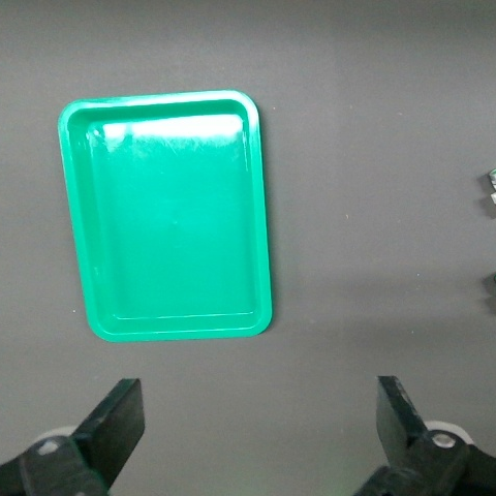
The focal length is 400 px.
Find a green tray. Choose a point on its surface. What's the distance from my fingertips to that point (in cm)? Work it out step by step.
Where the fingertips would meet: pixel (261, 403), depth ≈ 16.4 cm
Green tray: pixel (162, 167), depth ≈ 55.3 cm
Ahead = object depth - fingertip depth = 55.3 - 16.4 = 38.9 cm
Right of the fingertips ≈ -16.1 cm
Down from the fingertips ≈ -17.9 cm
Total distance = √(ahead² + right² + down²) = √(38.9² + (-16.1)² + (-17.9)²) = 45.7 cm
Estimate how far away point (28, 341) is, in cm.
61.0
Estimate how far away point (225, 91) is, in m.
0.512
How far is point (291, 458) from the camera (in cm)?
63.7
